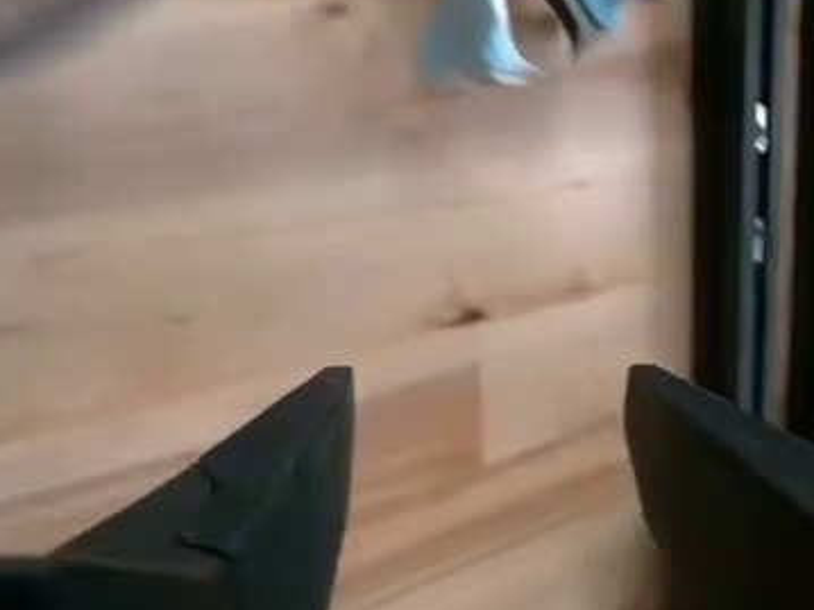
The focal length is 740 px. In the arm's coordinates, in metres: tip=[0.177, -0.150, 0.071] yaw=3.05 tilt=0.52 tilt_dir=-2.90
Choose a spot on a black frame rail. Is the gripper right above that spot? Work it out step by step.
Black frame rail: at (735, 132)
Spot straight below the gripper: (305, 279)
Error right in the image: about 0.141 m
Error up in the image: about 0.035 m
Image right, in the arm's axes = (cos(yaw), sin(yaw)) = (cos(3.05), sin(3.05)) = (-0.996, 0.091)
Image up, in the arm's axes = (-sin(yaw), cos(yaw)) = (-0.091, -0.996)
Move = error right * image right + error up * image up = 0.141 * (-0.996, 0.091) + 0.035 * (-0.091, -0.996) = (-0.144, -0.022) m
New position = tip + move = (0.177, -0.150) + (-0.144, -0.022) = (0.033, -0.172) m
Distance to move = sqrt((-0.144)^2 + (-0.022)^2) = 0.146 m
Lined up (within 0.02 m)? 0.146 >= 0.02, so no
